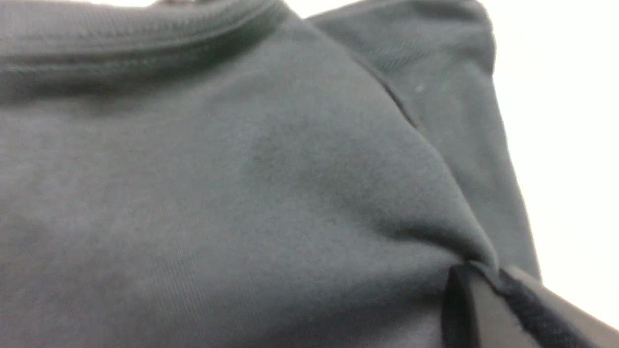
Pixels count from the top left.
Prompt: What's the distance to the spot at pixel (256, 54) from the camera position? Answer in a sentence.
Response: Seen from the camera, the spot at pixel (256, 54) lies at a depth of 18.7 centimeters.

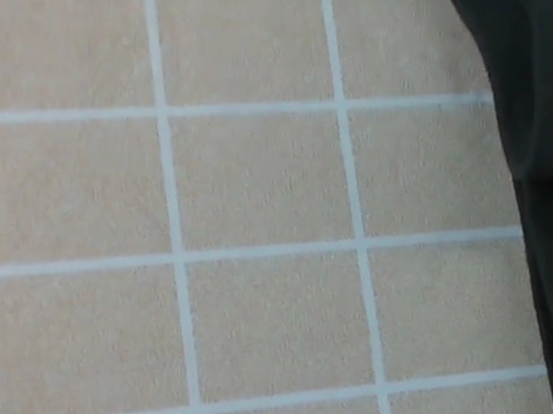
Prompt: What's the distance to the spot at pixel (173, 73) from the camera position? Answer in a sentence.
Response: Seen from the camera, the spot at pixel (173, 73) lies at a depth of 30.3 centimeters.

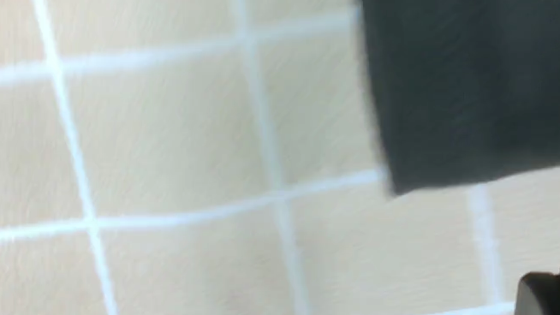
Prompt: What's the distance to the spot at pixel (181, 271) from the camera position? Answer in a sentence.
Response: Seen from the camera, the spot at pixel (181, 271) lies at a depth of 18.3 centimeters.

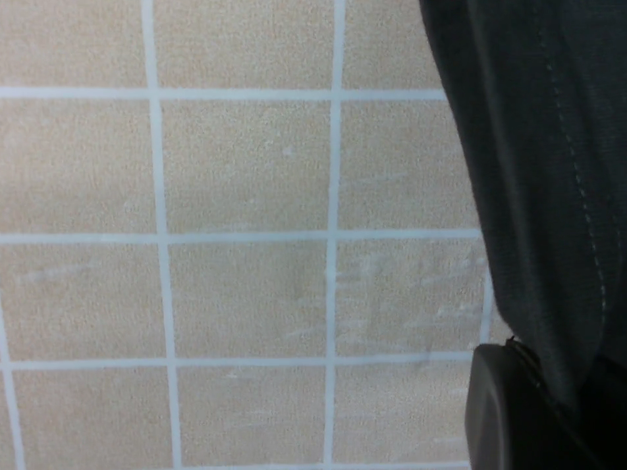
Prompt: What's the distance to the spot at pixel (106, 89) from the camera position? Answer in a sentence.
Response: Seen from the camera, the spot at pixel (106, 89) lies at a depth of 15.3 centimeters.

